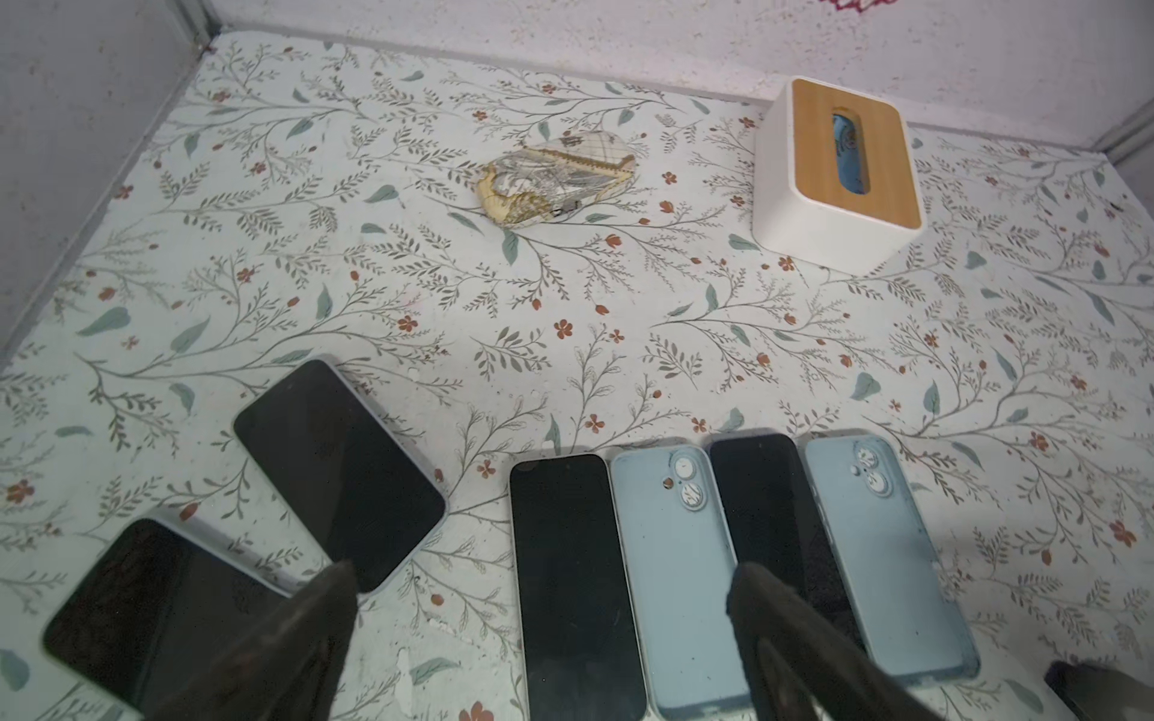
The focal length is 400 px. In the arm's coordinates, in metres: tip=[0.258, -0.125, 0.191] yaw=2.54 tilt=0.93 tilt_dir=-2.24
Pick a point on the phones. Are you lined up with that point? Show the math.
Phones: at (575, 580)
Where the gripper would land if lowered vertically: (512, 579)
Gap right in the picture ≈ 0.039 m
Gap up in the picture ≈ -0.001 m
Picture right, in the arm's axes = (cos(yaw), sin(yaw)) = (cos(2.54), sin(2.54)) = (-0.824, 0.566)
Picture up, in the arm's axes = (-sin(yaw), cos(yaw)) = (-0.566, -0.824)
Move = gap right × picture right + gap up × picture up = 0.039 × (-0.824, 0.566) + (-0.001) × (-0.566, -0.824) = (-0.032, 0.023) m
New position = tip + move = (0.258, -0.125) + (-0.032, 0.023) = (0.226, -0.102) m
Distance to move = √((-0.032)² + 0.023²) = 0.039 m
Lined up (within 0.02 m)? 0.039 ≥ 0.02, so no
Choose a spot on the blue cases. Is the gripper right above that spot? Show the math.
Blue cases: at (674, 580)
Where the gripper would land if lowered vertically: (512, 579)
Gap right in the picture ≈ 0.108 m
Gap up in the picture ≈ -0.002 m
Picture right, in the arm's axes = (cos(yaw), sin(yaw)) = (cos(2.54), sin(2.54)) = (-0.824, 0.566)
Picture up, in the arm's axes = (-sin(yaw), cos(yaw)) = (-0.566, -0.824)
Move = gap right × picture right + gap up × picture up = 0.108 × (-0.824, 0.566) + (-0.002) × (-0.566, -0.824) = (-0.088, 0.063) m
New position = tip + move = (0.258, -0.125) + (-0.088, 0.063) = (0.170, -0.062) m
Distance to move = √((-0.088)² + 0.063²) = 0.108 m
Lined up (within 0.02 m)? 0.108 ≥ 0.02, so no
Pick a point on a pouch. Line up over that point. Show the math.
Pouch: at (555, 181)
Where the gripper would land if lowered vertically: (512, 579)
Gap right in the picture ≈ 0.029 m
Gap up in the picture ≈ 0.295 m
Picture right, in the arm's axes = (cos(yaw), sin(yaw)) = (cos(2.54), sin(2.54)) = (-0.824, 0.566)
Picture up, in the arm's axes = (-sin(yaw), cos(yaw)) = (-0.566, -0.824)
Move = gap right × picture right + gap up × picture up = 0.029 × (-0.824, 0.566) + 0.295 × (-0.566, -0.824) = (-0.191, -0.227) m
New position = tip + move = (0.258, -0.125) + (-0.191, -0.227) = (0.067, -0.352) m
Distance to move = √((-0.191)² + (-0.227)²) = 0.297 m
Lined up before the move (within 0.02 m)? 0.297 ≥ 0.02, so no
